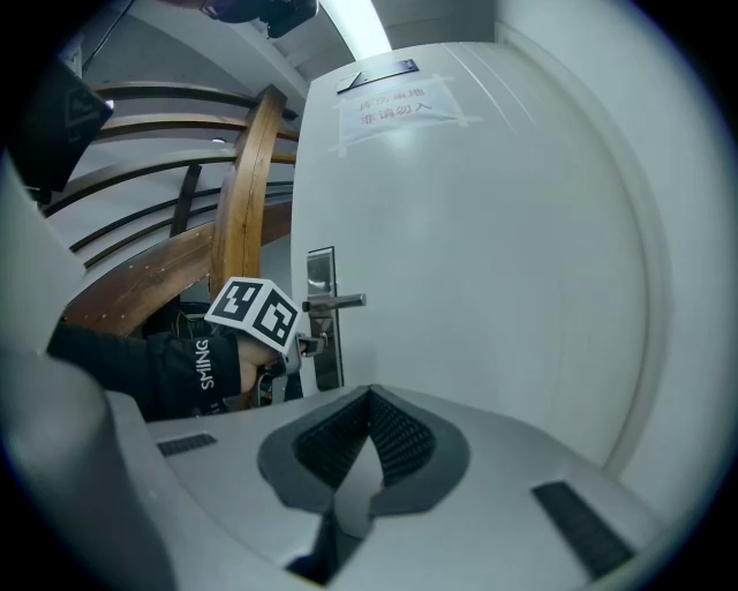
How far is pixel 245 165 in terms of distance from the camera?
1.709 feet

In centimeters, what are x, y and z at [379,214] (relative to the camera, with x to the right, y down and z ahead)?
(1.9, -16.7, 33.1)

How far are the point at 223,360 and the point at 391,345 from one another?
264 millimetres

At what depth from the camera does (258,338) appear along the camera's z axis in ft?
0.539

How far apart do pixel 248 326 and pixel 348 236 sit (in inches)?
10.40

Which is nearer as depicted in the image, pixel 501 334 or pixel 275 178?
pixel 501 334

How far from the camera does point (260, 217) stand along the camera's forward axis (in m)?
0.611

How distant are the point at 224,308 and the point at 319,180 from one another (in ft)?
1.231

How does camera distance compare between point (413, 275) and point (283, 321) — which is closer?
point (283, 321)

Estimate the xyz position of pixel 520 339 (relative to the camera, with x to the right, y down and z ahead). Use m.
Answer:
(0.265, 0.076, 0.246)

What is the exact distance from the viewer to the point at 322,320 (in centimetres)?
36.2

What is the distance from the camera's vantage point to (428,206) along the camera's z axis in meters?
0.300

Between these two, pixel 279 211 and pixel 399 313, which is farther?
pixel 279 211

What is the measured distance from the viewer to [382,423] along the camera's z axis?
89mm

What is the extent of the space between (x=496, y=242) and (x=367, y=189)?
27.7cm

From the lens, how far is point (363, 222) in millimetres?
342

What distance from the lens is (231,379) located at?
14.7 centimetres
